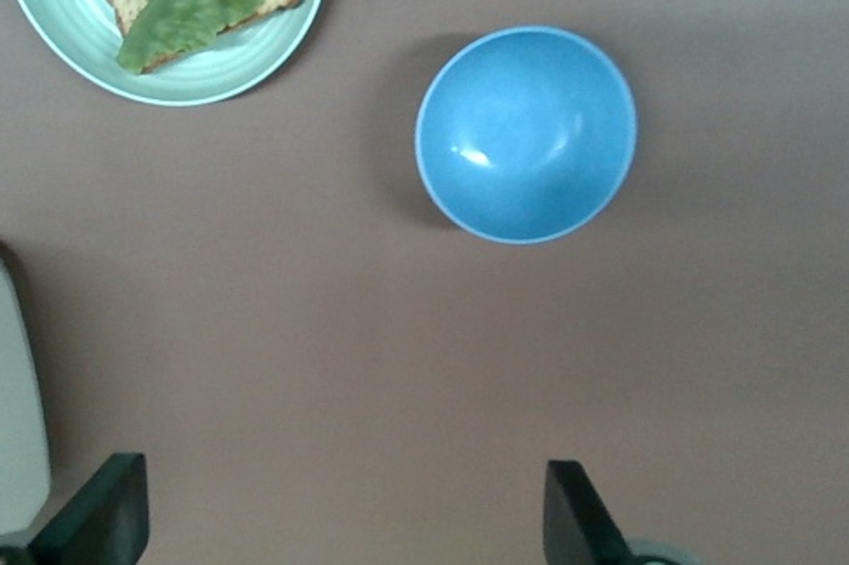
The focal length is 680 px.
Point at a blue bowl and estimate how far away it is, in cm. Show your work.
Pixel: (525, 133)
Edge pixels: (415, 135), (635, 135)
Apparent span = 635 - 415 = 220 px
True span ≈ 13.5 cm
Distance from the camera = focal length * true span / apparent span = 680 * 13.5 / 220 = 41.7 cm
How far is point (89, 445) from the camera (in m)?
0.55
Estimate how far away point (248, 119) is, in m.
0.46
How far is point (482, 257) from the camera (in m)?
0.50
